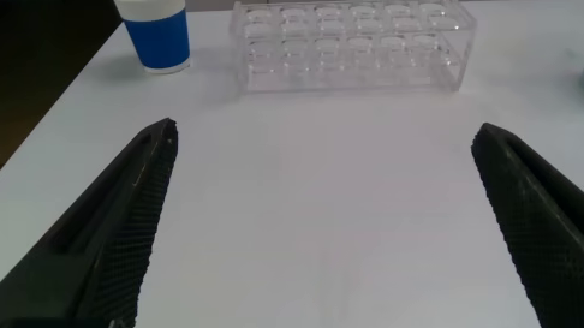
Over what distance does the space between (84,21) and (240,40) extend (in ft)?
8.78

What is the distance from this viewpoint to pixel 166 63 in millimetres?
442

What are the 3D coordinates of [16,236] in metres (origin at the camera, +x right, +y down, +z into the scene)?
(-0.206, 0.054, 0.288)

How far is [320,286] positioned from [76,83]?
1.227 feet

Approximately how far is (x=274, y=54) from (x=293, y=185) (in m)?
0.15

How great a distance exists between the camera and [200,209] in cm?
30.1

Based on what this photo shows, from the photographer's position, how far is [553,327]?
0.269ft

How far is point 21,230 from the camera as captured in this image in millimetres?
293

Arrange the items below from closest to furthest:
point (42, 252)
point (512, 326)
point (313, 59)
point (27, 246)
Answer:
point (42, 252)
point (512, 326)
point (27, 246)
point (313, 59)

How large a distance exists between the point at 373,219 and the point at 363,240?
2.1cm

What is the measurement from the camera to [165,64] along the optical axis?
44.3cm

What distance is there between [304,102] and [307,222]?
15.3 cm

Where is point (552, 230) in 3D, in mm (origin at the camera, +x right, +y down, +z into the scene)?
(55, 14, 83)

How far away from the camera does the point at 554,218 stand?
83 millimetres

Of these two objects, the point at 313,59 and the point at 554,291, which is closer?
the point at 554,291

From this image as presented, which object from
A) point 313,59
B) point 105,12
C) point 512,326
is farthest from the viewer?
point 105,12

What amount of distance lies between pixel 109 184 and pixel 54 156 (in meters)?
0.32

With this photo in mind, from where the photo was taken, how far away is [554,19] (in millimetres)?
523

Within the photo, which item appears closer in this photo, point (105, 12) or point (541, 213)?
point (541, 213)

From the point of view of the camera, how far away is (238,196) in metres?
0.31

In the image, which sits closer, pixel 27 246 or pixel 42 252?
pixel 42 252

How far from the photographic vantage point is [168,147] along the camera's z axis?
111 mm

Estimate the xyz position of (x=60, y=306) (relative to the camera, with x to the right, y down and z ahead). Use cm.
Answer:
(-3.8, 2.3, 6.3)
